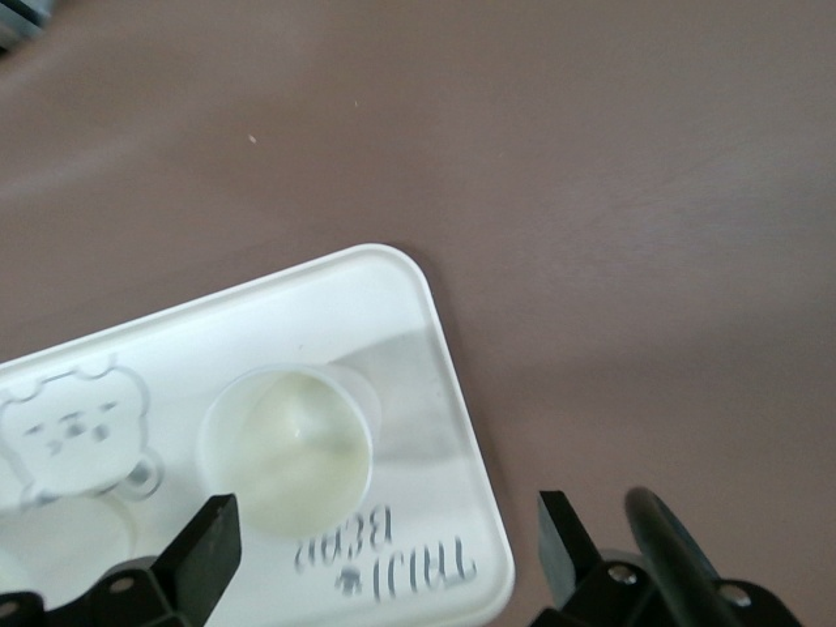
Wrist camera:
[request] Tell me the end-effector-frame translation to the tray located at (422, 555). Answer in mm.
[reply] Shift 13 millimeters to the right, 94 millimeters down and 118 millimeters forward.
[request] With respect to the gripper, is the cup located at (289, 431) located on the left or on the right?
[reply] Left, judging by the image.
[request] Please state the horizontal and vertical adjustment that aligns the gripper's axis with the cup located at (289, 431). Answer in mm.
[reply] In the end effector's frame, pointing the fingers straight at the cup located at (289, 431) calls for a shift of 66 millimeters to the left and 24 millimeters down.
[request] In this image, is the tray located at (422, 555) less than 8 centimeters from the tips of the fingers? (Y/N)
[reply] N
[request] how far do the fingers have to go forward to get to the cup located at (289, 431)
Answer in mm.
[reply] About 132 millimeters along the axis.
